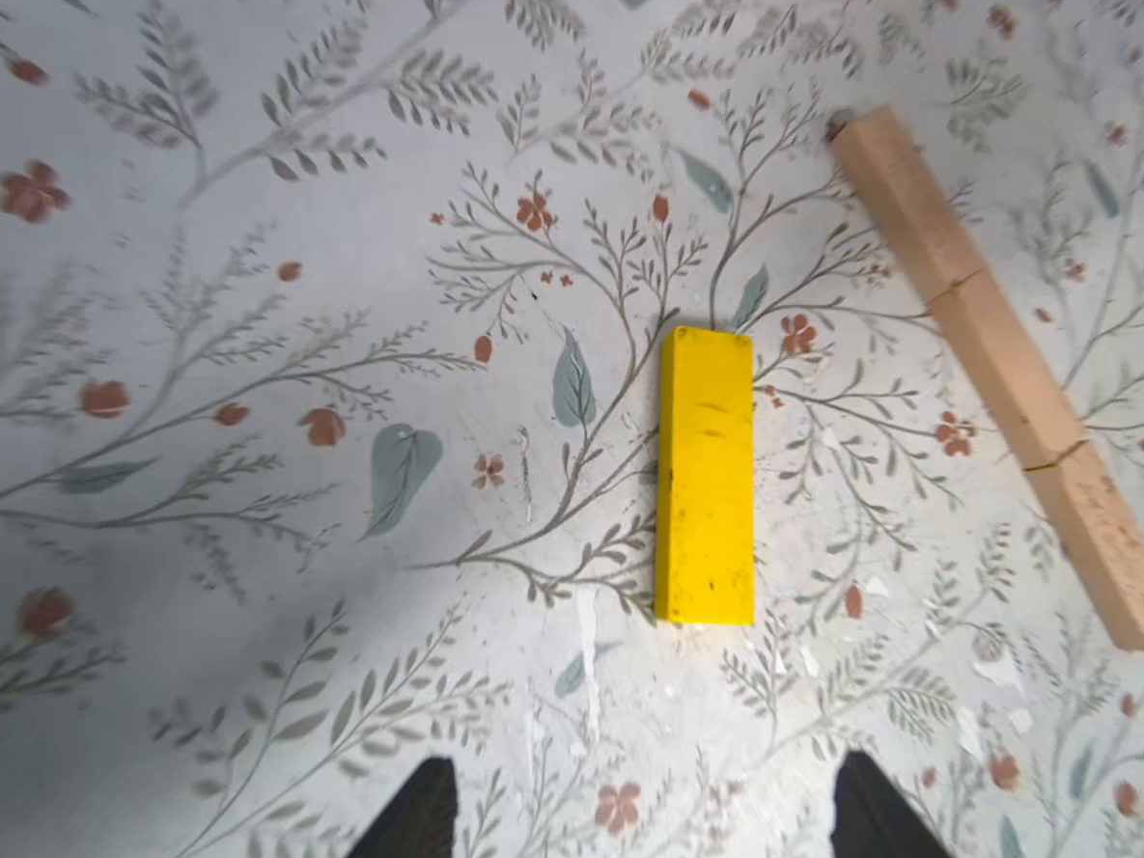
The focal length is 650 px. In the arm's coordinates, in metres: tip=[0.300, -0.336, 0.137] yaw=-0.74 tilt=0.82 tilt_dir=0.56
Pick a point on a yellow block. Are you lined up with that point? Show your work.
Yellow block: at (702, 547)
Going straight down, the gripper lands at: (542, 715)
Gap right in the picture ≈ 0.045 m
Gap up in the picture ≈ 0.045 m
Picture right, in the arm's axes = (cos(yaw), sin(yaw)) = (cos(-0.74), sin(-0.74)) = (0.738, -0.674)
Picture up, in the arm's axes = (-sin(yaw), cos(yaw)) = (0.674, 0.738)
Move = gap right · picture right + gap up · picture up = 0.045 · (0.738, -0.674) + 0.045 · (0.674, 0.738) = (0.064, 0.003) m
Target = tip + move = (0.300, -0.336) + (0.064, 0.003) = (0.364, -0.333) m
Length of the move = √(0.064² + 0.003²) = 0.064 m
Lined up (within 0.02 m)? 0.064 ≥ 0.02, so no
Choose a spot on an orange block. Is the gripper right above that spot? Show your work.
Orange block: at (876, 152)
Going straight down, the gripper lands at: (542, 715)
Gap right in the picture ≈ 0.121 m
Gap up in the picture ≈ 0.191 m
Picture right, in the arm's axes = (cos(yaw), sin(yaw)) = (cos(-0.74), sin(-0.74)) = (0.738, -0.674)
Picture up, in the arm's axes = (-sin(yaw), cos(yaw)) = (0.674, 0.738)
Move = gap right · picture right + gap up · picture up = 0.121 · (0.738, -0.674) + 0.191 · (0.674, 0.738) = (0.218, 0.059) m
Target = tip + move = (0.300, -0.336) + (0.218, 0.059) = (0.518, -0.277) m
Length of the move = √(0.218² + 0.059²) = 0.226 m
Lined up (within 0.02 m)? 0.226 ≥ 0.02, so no
